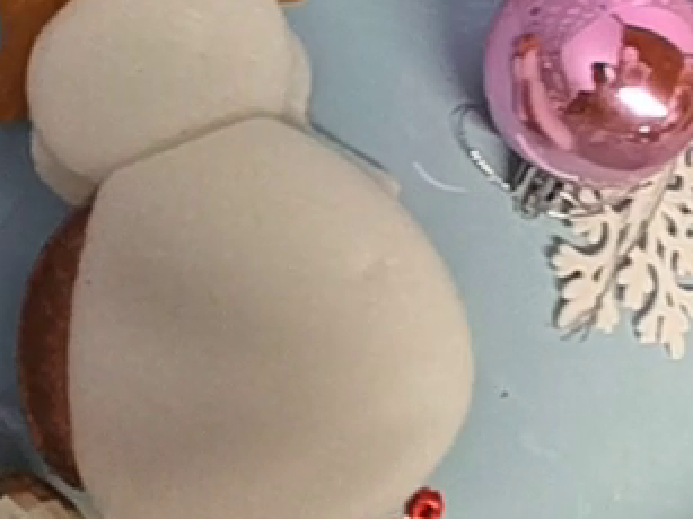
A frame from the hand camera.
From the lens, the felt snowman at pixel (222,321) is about thirteen centimetres away.
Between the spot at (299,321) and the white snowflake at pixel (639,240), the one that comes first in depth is the spot at (299,321).
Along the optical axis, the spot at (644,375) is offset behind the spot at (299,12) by four centimetres.
